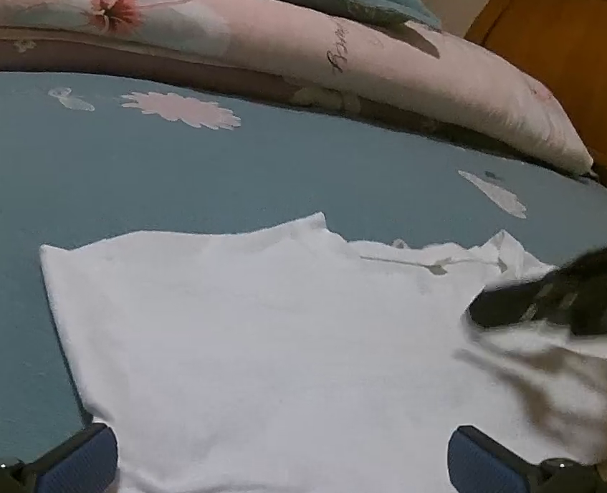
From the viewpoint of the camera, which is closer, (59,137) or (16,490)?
(16,490)

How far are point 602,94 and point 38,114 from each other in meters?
1.157

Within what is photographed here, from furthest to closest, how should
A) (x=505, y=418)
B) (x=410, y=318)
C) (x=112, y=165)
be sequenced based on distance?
(x=112, y=165)
(x=410, y=318)
(x=505, y=418)

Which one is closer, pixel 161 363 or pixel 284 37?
pixel 161 363

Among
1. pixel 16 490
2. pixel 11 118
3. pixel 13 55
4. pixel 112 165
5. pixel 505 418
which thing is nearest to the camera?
pixel 16 490

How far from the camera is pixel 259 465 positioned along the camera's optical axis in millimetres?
174

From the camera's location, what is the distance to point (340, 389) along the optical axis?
225 millimetres

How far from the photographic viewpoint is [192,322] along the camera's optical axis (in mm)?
240

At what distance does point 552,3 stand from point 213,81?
1.100 m

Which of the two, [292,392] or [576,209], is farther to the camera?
[576,209]

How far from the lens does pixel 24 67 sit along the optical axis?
0.682 metres

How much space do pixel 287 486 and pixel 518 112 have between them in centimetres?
89.6

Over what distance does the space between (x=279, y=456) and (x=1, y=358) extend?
0.120 metres

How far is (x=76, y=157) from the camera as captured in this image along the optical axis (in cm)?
40.6

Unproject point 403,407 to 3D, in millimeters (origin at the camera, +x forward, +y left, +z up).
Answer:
(224, -44, -70)

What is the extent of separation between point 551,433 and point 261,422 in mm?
146

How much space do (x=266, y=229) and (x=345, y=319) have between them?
3.90 inches

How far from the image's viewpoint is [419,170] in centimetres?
64.0

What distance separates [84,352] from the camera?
0.198 metres

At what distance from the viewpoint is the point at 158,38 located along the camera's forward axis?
2.289ft

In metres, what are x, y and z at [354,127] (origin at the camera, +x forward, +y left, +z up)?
(0.767, -0.075, 0.175)

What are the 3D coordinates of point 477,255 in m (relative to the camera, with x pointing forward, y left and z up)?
(0.419, -0.142, -0.005)

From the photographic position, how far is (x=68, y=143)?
1.410 ft
